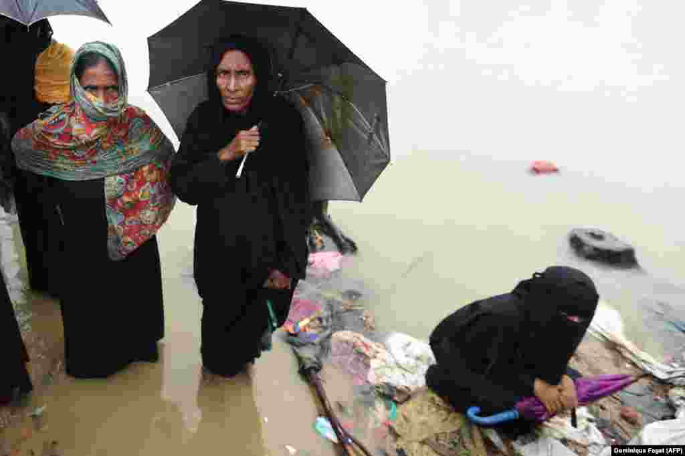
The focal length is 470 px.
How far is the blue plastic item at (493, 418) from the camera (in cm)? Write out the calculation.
Opposite edges: (466, 415), (520, 416)
Actual size ≈ 28.1 cm
Apparent size = √((520 - 466)² + (416 - 415)²) = 54 px
Distance from the camera = focal length · actual size / apparent size = 470 · 28.1 / 54 = 244.6 cm
